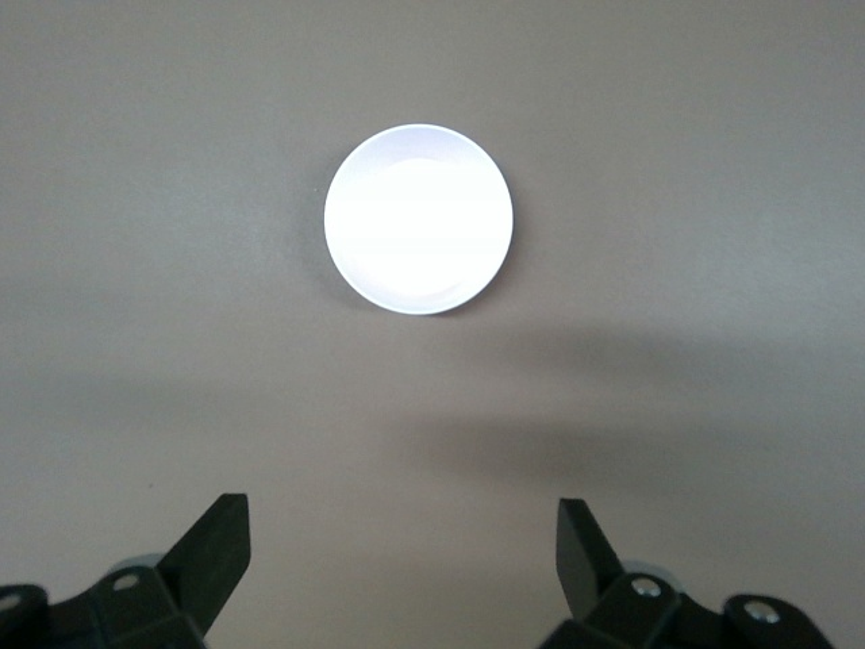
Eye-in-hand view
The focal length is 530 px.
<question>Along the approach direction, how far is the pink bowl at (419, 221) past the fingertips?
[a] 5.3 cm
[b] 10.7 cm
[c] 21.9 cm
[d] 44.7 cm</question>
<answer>c</answer>
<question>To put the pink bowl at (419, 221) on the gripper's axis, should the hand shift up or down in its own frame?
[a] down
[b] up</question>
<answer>b</answer>
